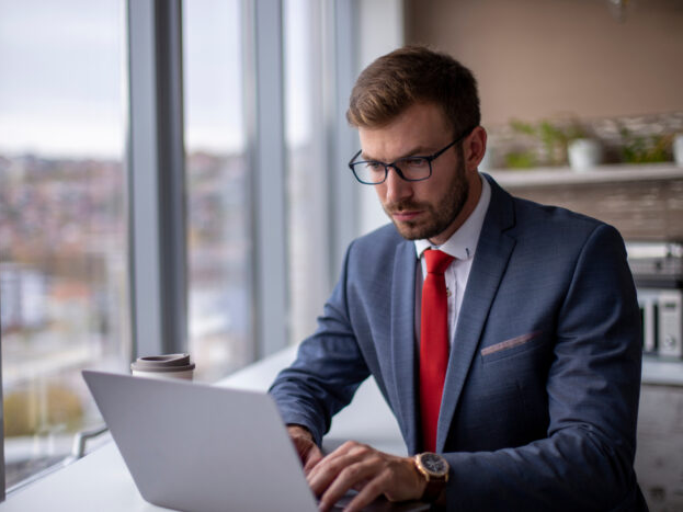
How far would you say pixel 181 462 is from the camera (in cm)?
96

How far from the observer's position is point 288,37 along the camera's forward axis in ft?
10.7

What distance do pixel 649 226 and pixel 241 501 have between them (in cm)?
293

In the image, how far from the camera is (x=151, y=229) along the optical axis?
6.76 feet

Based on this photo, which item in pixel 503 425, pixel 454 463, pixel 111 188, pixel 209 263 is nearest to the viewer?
pixel 454 463

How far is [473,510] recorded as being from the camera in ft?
3.45

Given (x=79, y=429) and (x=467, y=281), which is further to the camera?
(x=79, y=429)

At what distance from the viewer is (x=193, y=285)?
7.80 feet

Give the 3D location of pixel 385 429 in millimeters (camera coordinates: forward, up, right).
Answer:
(1666, -431, 109)

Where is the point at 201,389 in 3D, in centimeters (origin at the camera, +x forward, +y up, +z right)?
(84, -17, -18)

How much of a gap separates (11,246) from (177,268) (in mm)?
585

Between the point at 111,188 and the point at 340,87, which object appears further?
the point at 340,87

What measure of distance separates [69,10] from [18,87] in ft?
1.08

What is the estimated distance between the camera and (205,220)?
252cm

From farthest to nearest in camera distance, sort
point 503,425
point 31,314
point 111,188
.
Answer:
point 111,188
point 31,314
point 503,425

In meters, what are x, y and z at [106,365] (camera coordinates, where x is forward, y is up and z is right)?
(1.99, -0.33, -0.70)

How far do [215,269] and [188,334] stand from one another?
45 centimetres

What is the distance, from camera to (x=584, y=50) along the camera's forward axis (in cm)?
344

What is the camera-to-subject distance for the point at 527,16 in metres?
3.56

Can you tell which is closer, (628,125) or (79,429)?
(79,429)

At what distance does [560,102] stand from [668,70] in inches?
20.2

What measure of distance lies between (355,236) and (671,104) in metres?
1.73

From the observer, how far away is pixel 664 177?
3118mm
